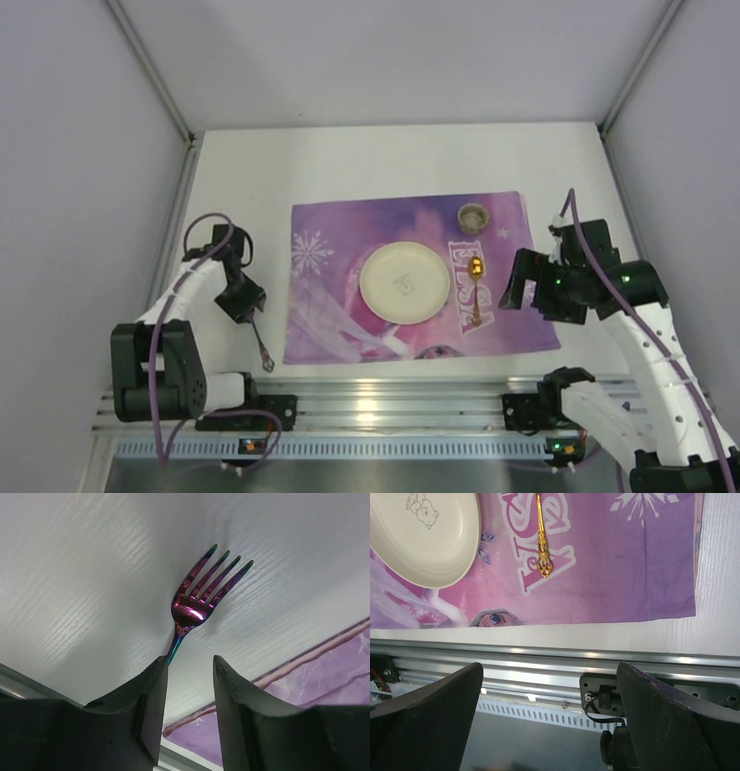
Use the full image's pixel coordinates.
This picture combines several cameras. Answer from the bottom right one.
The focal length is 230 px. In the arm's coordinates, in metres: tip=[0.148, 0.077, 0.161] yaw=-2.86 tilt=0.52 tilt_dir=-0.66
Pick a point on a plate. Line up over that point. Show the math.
Plate: at (425, 539)
Going straight down, the gripper lands at: (590, 599)
Gap right in the picture ≈ -0.232 m
Gap up in the picture ≈ 0.062 m
Picture right, in the arm's axes = (cos(yaw), sin(yaw)) = (cos(-2.86), sin(-2.86)) = (-0.961, -0.278)
Picture up, in the arm's axes = (-sin(yaw), cos(yaw)) = (0.278, -0.961)
Move = gap right × picture right + gap up × picture up = -0.232 × (-0.961, -0.278) + 0.062 × (0.278, -0.961) = (0.240, 0.005) m
Goal = tip + move = (0.148, 0.077) + (0.240, 0.005) = (0.388, 0.082) m
Distance to move = √(0.240² + 0.005²) = 0.240 m
Lined up before the move (within 0.02 m)? 0.240 ≥ 0.02, so no
